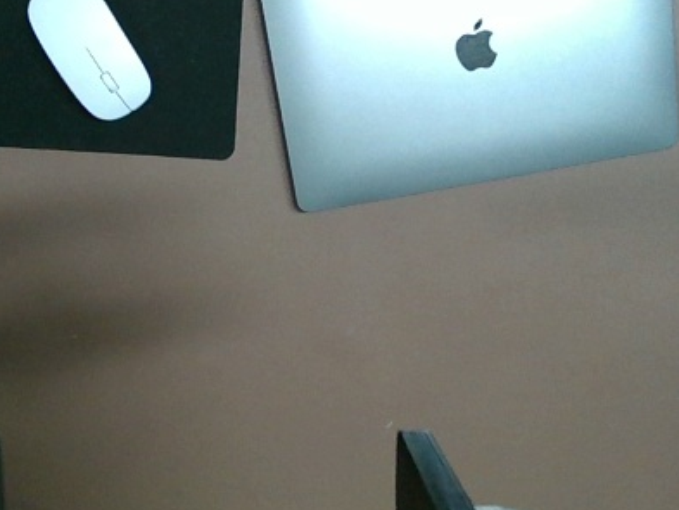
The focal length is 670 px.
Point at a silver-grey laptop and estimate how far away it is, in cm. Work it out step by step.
Position in the image: (472, 40)
Endpoints: (275, 77), (671, 3)
Apparent size = √((671 − 275)² + (77 − 3)²) = 403 px
Actual size ≈ 30.1 cm
Distance from the camera = focal length × actual size ÷ apparent size = 670 × 30.1 ÷ 403 = 50.0 cm
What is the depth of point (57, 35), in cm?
48.5
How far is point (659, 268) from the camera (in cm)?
54.5
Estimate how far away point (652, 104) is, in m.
0.51
